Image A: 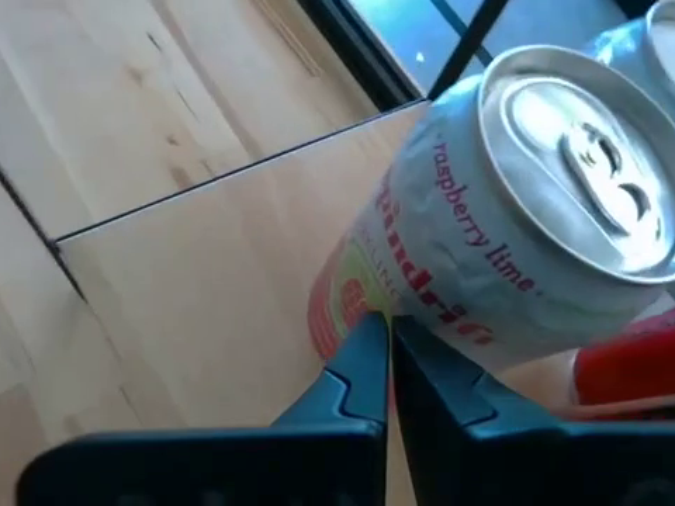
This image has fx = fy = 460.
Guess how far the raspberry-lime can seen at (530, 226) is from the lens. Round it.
About 8 cm.
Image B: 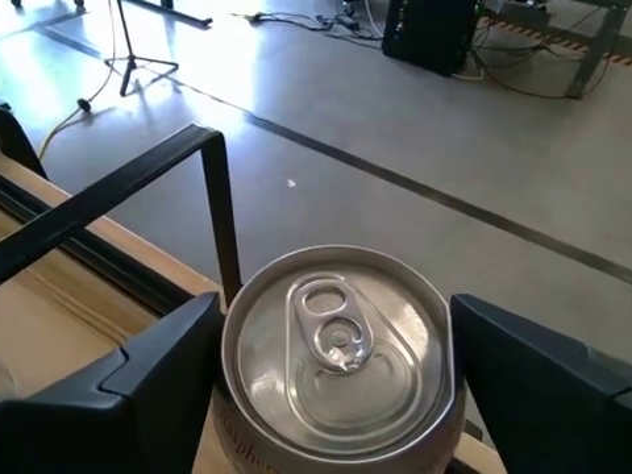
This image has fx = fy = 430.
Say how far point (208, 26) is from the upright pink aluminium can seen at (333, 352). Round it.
About 307 cm.
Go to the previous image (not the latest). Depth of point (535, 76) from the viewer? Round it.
About 10 cm.
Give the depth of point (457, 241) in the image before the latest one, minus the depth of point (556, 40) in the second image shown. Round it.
-255 cm.
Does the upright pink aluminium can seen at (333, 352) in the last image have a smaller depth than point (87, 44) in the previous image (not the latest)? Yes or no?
Yes.
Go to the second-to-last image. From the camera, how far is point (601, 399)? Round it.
About 18 cm.
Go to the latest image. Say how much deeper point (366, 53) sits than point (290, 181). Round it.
About 88 cm.
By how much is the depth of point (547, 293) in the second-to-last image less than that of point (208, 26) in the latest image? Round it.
266 cm.
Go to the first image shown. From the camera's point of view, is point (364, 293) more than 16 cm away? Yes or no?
No.
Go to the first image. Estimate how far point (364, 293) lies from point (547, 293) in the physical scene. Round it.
About 5 cm.
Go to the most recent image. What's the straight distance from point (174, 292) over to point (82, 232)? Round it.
About 9 cm.
